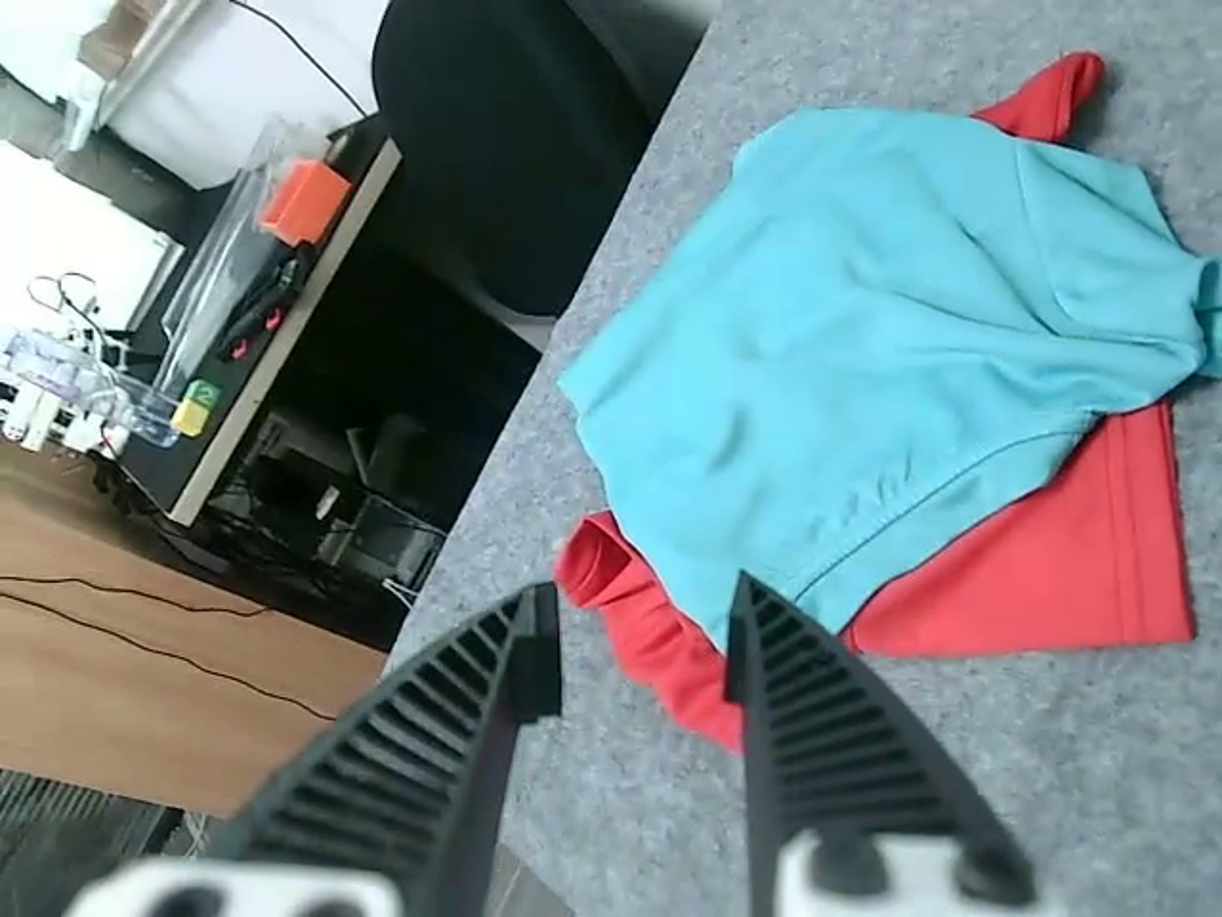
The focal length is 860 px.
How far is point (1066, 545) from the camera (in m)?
0.287
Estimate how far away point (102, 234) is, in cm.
154.8
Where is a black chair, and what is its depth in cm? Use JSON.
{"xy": [499, 134], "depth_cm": 79.0}
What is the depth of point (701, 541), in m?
0.346
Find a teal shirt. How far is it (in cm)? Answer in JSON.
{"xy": [898, 344], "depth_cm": 34.9}
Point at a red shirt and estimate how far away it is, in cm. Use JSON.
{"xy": [1032, 575], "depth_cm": 29.0}
